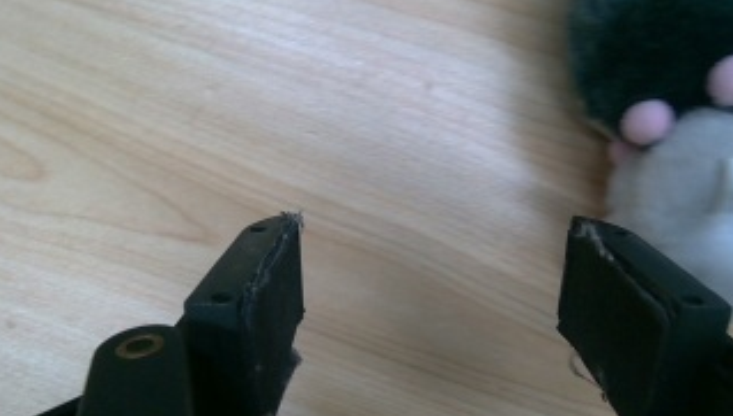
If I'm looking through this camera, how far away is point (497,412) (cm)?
About 13.2 cm from the camera.

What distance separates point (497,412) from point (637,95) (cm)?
My estimate is 8.8 cm.

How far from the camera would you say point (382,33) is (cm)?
Roughly 14.8 cm from the viewpoint.

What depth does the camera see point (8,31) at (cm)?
I'd estimate 14.7 cm.

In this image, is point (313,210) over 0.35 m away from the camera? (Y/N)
N.

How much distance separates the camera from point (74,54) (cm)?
Somewhere near 14.6 cm.

